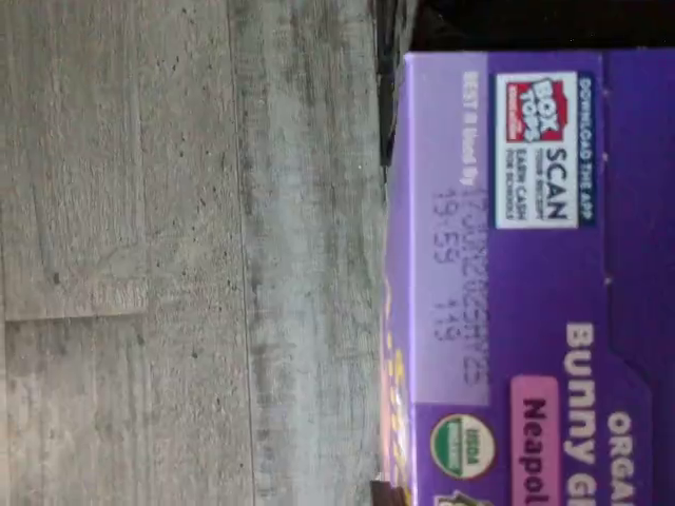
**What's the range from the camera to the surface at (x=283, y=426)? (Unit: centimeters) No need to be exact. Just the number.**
37

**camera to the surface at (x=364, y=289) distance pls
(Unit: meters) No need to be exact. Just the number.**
0.38

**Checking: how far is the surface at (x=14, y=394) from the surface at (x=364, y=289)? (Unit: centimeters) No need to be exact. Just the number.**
21

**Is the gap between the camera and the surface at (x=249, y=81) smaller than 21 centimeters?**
no

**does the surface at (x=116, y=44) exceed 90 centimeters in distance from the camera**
no

